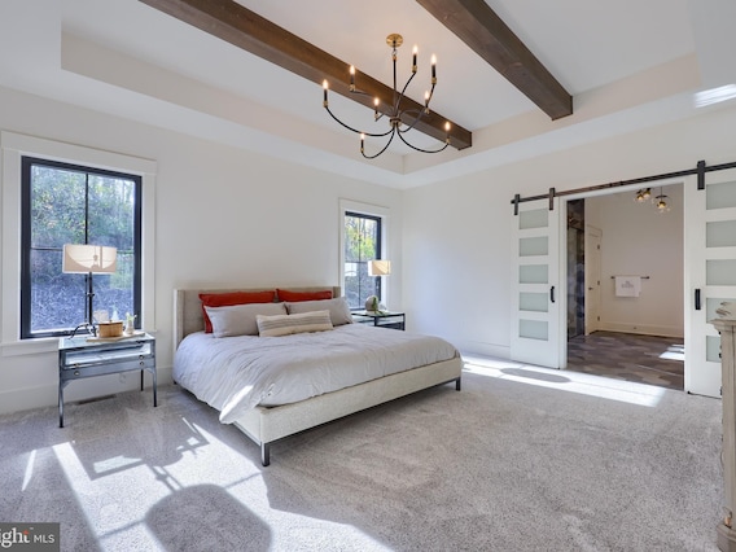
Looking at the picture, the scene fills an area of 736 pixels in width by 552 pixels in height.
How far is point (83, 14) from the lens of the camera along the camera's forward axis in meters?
2.63

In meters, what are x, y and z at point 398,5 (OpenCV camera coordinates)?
(0.21, -1.85, 2.48)

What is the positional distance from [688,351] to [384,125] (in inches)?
159

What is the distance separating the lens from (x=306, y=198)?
5098mm

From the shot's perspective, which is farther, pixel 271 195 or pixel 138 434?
pixel 271 195

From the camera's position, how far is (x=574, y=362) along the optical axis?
478 centimetres

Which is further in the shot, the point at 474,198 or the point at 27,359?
the point at 474,198

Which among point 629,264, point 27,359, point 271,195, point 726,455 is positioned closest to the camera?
point 726,455

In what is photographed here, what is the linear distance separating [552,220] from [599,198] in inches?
161

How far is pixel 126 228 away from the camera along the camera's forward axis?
3.82 m

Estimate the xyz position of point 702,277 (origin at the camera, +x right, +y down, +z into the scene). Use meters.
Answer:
(3.27, 0.02, 3.39)

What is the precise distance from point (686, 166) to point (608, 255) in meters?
4.44

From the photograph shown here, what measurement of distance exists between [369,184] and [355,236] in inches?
34.7

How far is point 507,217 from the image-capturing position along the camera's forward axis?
4.95 metres

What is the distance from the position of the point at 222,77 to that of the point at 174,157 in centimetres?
108

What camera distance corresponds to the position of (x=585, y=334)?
6885 millimetres

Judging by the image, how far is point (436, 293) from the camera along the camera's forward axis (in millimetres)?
5917

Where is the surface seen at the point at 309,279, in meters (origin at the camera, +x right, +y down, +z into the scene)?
(-0.81, 0.05, 5.12)

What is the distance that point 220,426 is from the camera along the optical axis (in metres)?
2.87

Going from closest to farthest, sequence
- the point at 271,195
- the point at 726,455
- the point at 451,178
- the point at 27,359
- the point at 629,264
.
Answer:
the point at 726,455 → the point at 27,359 → the point at 271,195 → the point at 451,178 → the point at 629,264

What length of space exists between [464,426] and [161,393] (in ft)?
9.52

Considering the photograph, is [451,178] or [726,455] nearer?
[726,455]

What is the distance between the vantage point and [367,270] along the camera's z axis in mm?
5937
